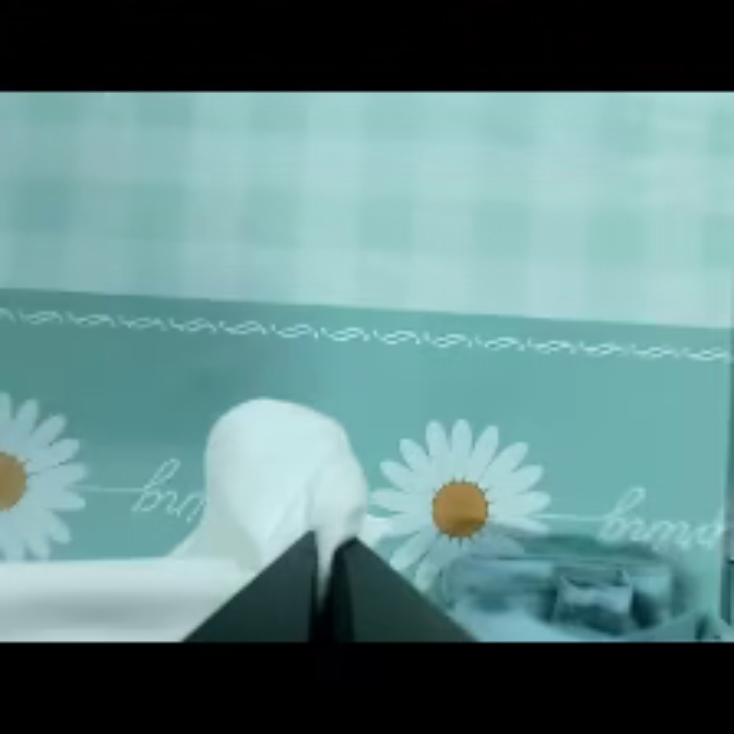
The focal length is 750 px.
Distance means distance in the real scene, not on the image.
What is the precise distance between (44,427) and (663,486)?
0.42 m

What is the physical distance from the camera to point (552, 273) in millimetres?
519

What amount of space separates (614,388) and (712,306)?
0.09 meters

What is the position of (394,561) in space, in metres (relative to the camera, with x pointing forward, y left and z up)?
(0.510, -0.052, -0.104)

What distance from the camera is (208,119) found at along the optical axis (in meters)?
0.53

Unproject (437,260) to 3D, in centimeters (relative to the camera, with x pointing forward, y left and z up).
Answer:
(52.1, -8.3, 10.3)

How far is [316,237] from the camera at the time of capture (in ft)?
1.72

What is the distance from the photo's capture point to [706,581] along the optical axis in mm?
496

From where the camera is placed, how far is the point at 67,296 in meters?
0.52

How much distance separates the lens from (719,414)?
513mm

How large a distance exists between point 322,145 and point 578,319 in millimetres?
214

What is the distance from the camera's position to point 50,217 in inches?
20.62

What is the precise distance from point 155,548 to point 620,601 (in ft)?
1.00

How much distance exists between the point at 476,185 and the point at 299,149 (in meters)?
0.13

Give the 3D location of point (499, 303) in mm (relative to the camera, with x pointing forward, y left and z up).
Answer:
(518, -125, 73)

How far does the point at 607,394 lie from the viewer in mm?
513

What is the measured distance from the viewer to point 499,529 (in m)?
0.51

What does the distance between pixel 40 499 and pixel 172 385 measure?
0.12 metres
